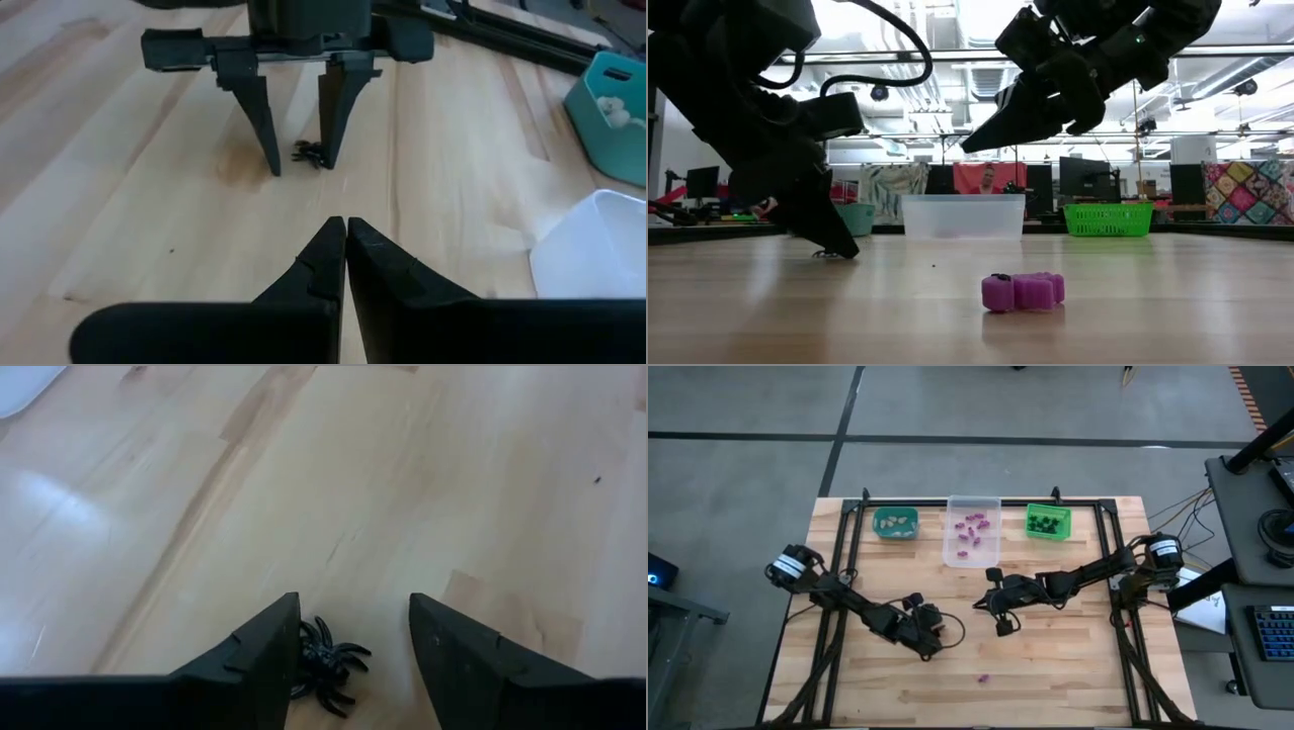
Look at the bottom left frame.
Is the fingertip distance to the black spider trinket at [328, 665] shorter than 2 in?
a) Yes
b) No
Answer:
a
